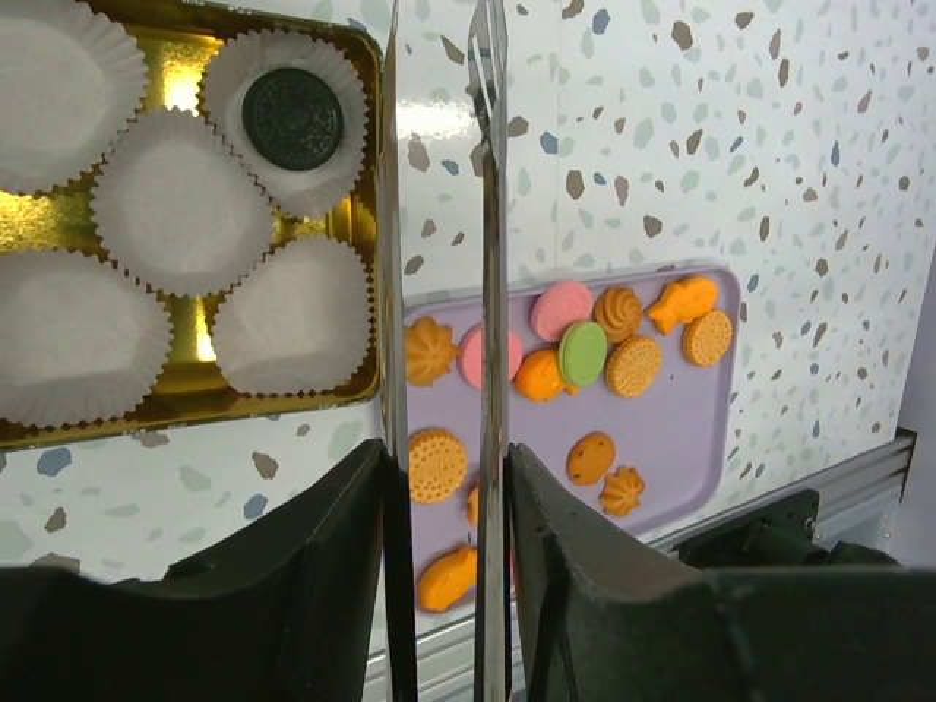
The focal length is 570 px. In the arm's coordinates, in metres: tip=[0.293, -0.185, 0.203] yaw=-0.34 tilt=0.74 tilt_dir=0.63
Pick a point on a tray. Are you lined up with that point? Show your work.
Tray: pixel (180, 37)
Going straight down, the gripper lands at: (307, 329)
Error right in the image ≈ -0.045 m
Error up in the image ≈ 0.133 m
Image right, in the arm's axes = (cos(yaw), sin(yaw)) = (cos(-0.34), sin(-0.34)) = (0.943, -0.333)
Image up, in the arm's axes = (-sin(yaw), cos(yaw)) = (0.333, 0.943)
Move = error right × image right + error up × image up = -0.045 × (0.943, -0.333) + 0.133 × (0.333, 0.943) = (0.002, 0.140) m
Target = tip + move = (0.293, -0.185) + (0.002, 0.140) = (0.295, -0.045) m
Length of the move = √(0.002² + 0.140²) = 0.140 m
Lined up (within 0.02 m)? 0.140 ≥ 0.02, so no
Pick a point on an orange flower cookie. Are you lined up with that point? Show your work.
Orange flower cookie: pixel (427, 340)
Going straight down, the gripper lands at: (307, 329)
Error right in the image ≈ 0.071 m
Error up in the image ≈ -0.014 m
Image right, in the arm's axes = (cos(yaw), sin(yaw)) = (cos(-0.34), sin(-0.34)) = (0.943, -0.333)
Image up, in the arm's axes = (-sin(yaw), cos(yaw)) = (0.333, 0.943)
Move = error right × image right + error up × image up = 0.071 × (0.943, -0.333) + (-0.014) × (0.333, 0.943) = (0.062, -0.037) m
Target = tip + move = (0.293, -0.185) + (0.062, -0.037) = (0.355, -0.222) m
Length of the move = √(0.062² + (-0.037)²) = 0.072 m
Lined up (within 0.02 m)? 0.072 ≥ 0.02, so no
